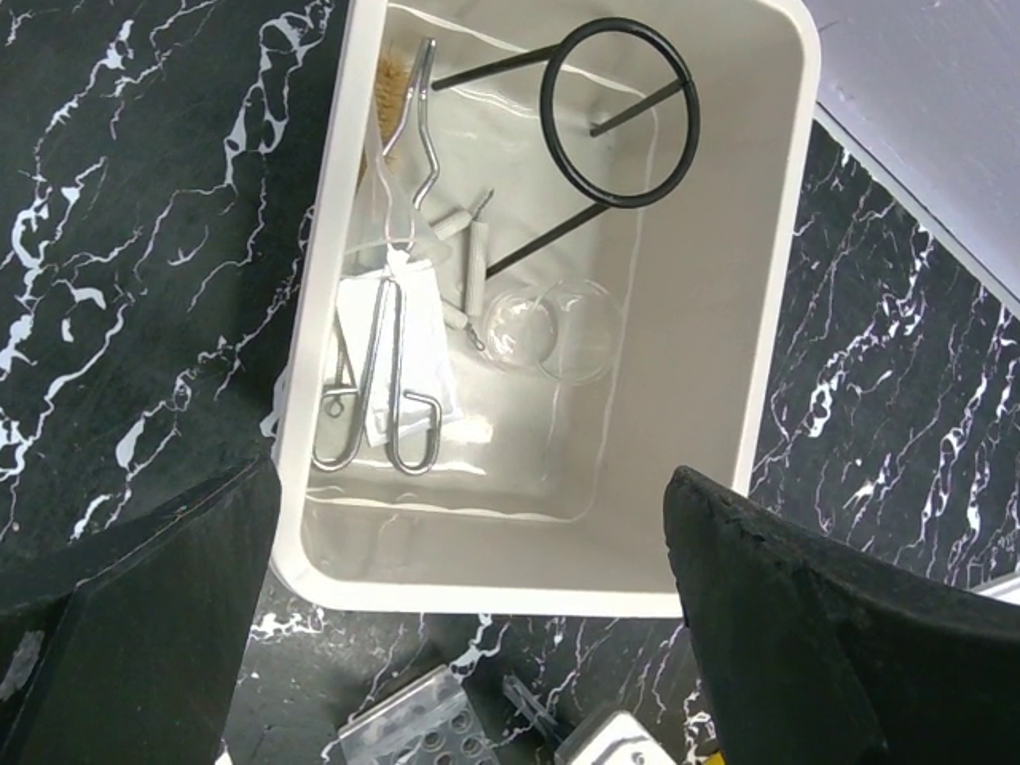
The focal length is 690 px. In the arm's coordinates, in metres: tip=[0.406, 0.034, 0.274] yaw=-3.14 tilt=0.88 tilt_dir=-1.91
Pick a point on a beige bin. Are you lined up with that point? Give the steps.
Beige bin: pixel (770, 305)
Going straight down, the gripper lands at: (298, 393)
Gap right in the image ≈ 0.192 m
Gap up in the image ≈ 0.046 m
Image right, in the arm's axes = (cos(yaw), sin(yaw)) = (cos(-3.14), sin(-3.14)) = (-1.000, -0.002)
Image up, in the arm's axes = (-sin(yaw), cos(yaw)) = (0.002, -1.000)
Move = gap right × image right + gap up × image up = 0.192 × (-1.000, -0.002) + 0.046 × (0.002, -1.000) = (-0.192, -0.046) m
Goal = tip + move = (0.406, 0.034) + (-0.192, -0.046) = (0.214, -0.012) m
Distance to move = √((-0.192)² + (-0.046)²) = 0.197 m
Lined up (within 0.02 m)? 0.197 ≥ 0.02, so no
